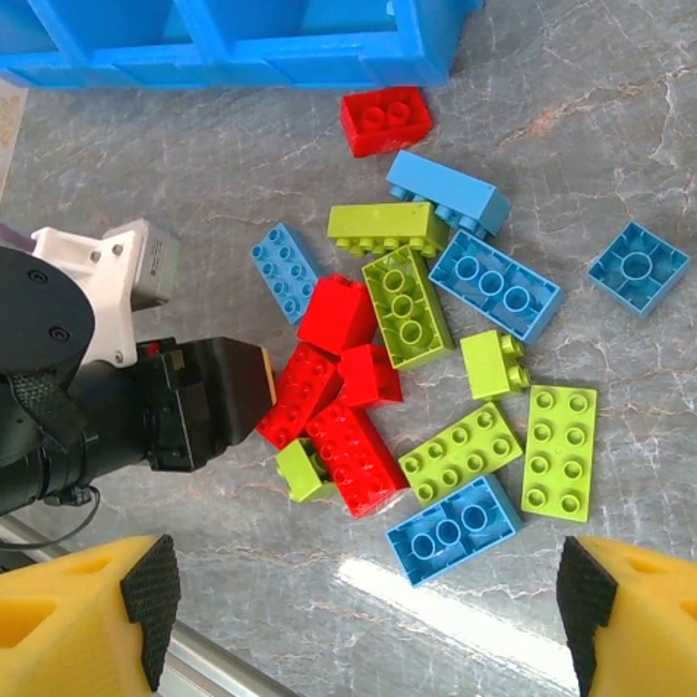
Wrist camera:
**In the camera image, if the gripper moves a little to the left, is it moving toward or away from the blue brick seen at x=454, y=530?**
away from

**Suppose the planner flips the frame vertically. Which side, left or right, holds the tray seen at x=227, y=66?**
left

